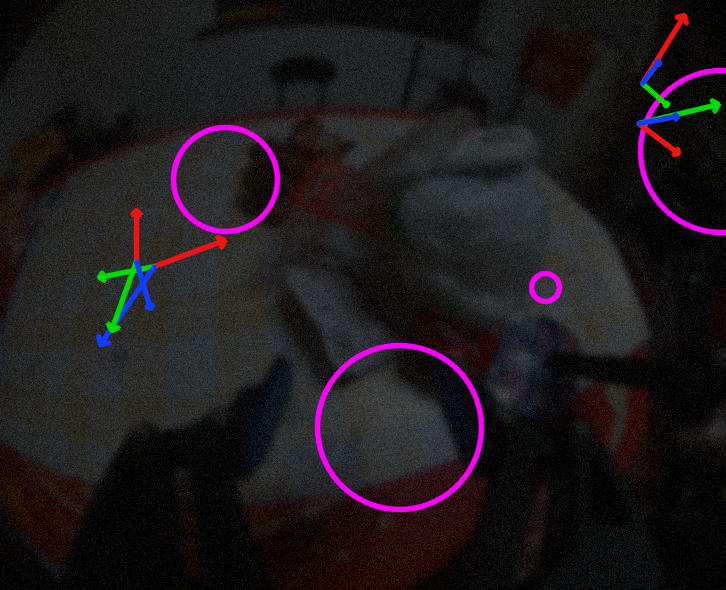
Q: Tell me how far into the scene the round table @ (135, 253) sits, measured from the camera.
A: 259 millimeters
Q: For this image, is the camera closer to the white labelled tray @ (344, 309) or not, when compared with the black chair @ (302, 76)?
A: yes
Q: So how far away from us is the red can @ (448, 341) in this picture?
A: 194 millimeters
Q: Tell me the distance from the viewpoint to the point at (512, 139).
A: 157 millimeters
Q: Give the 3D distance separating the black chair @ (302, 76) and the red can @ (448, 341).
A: 1058 millimeters
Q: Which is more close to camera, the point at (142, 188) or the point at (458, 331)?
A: the point at (458, 331)
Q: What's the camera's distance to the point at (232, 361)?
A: 218 millimeters
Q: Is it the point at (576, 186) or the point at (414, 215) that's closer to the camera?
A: the point at (414, 215)
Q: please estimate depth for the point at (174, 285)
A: 247 millimeters
